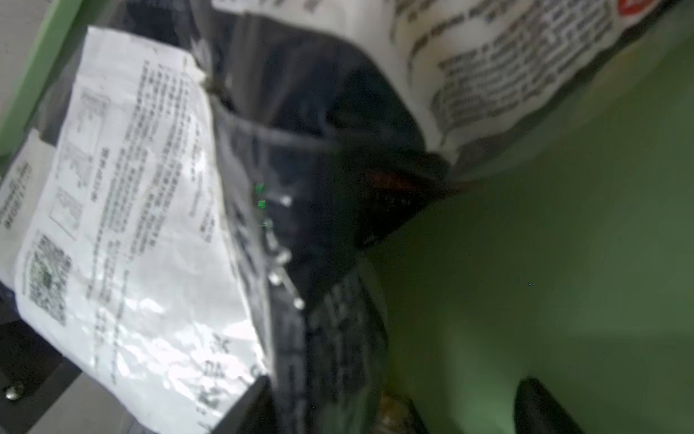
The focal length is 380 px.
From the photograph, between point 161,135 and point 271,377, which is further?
point 161,135

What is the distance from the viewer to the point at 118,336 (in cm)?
12.5

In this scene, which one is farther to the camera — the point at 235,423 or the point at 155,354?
the point at 155,354

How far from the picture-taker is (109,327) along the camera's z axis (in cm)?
12.7

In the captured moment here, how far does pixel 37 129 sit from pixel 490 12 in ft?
0.586

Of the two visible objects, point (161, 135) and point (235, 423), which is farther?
point (161, 135)

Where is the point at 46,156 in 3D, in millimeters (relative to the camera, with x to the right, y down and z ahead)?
(-107, -22, 154)

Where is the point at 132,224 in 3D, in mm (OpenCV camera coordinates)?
(-61, 1, 121)

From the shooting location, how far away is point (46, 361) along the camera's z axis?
213mm

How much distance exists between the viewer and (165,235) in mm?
113

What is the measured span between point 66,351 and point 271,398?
106 mm

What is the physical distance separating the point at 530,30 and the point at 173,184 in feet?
0.315

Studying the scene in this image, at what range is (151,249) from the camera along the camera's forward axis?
11.6 cm

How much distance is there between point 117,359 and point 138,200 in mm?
44

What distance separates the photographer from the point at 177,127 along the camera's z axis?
10.9 centimetres

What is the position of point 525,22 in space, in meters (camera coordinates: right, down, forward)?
(0.030, -0.030, 0.057)

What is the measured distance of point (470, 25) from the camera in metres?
0.055

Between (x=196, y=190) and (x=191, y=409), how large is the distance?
52 millimetres

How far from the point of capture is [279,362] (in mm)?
69

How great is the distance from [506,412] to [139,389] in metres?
0.103

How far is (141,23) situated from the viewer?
0.118 m
